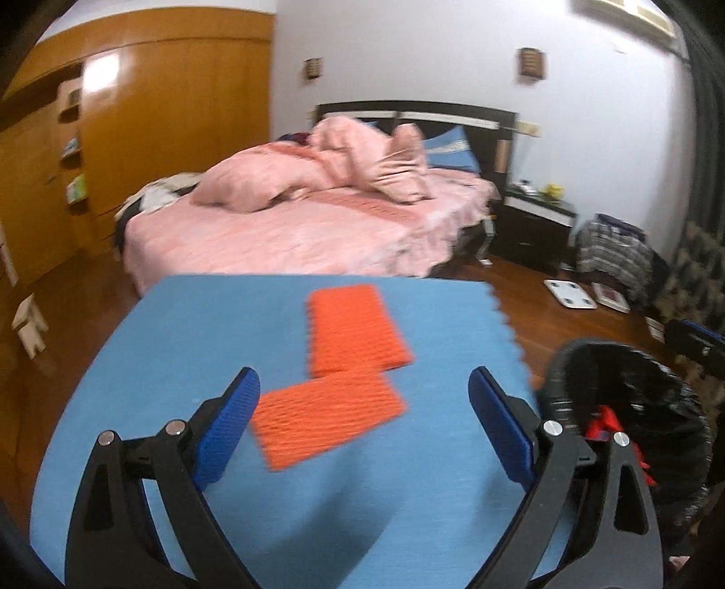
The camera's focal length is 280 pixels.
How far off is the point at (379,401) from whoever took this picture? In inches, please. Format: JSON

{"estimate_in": 9.5}

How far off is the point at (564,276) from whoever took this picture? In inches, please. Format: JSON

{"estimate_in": 61.2}

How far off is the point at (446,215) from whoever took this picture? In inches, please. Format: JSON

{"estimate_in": 42.7}

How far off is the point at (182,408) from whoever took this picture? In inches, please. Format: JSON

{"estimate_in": 8.8}

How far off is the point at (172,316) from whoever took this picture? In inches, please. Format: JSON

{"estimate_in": 13.6}

